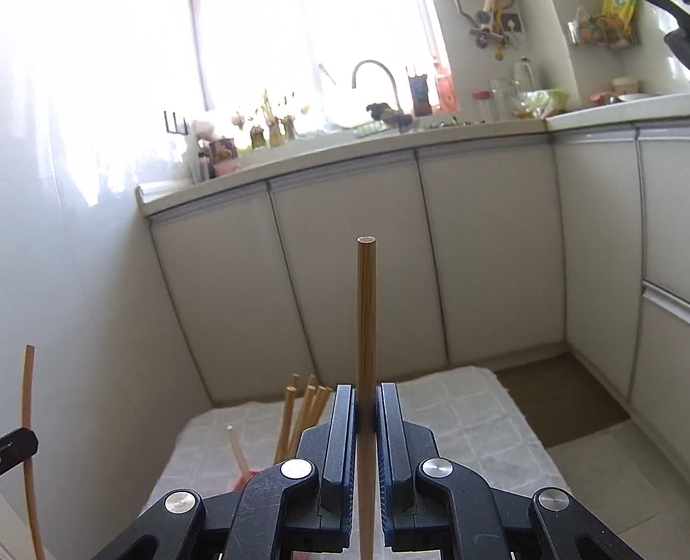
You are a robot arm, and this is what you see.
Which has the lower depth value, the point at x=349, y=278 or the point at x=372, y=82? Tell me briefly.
The point at x=349, y=278 is closer to the camera.
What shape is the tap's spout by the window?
A curved, hooked arch
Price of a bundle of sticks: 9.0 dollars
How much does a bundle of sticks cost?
A bundle of sticks costs 9.0 dollars.
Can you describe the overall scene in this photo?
A dark two-jawed gripper holds a thin stick upright in a kitchen, above a low surface covered with a pale cloth. More sticks stand in a container behind the gripper. In the background are light-coloured cabinets, a counter with assorted items on it, and a bright window.
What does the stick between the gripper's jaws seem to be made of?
It seems to be made of wood or bamboo.
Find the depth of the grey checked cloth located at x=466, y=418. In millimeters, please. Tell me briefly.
Approximately 515 millimeters.
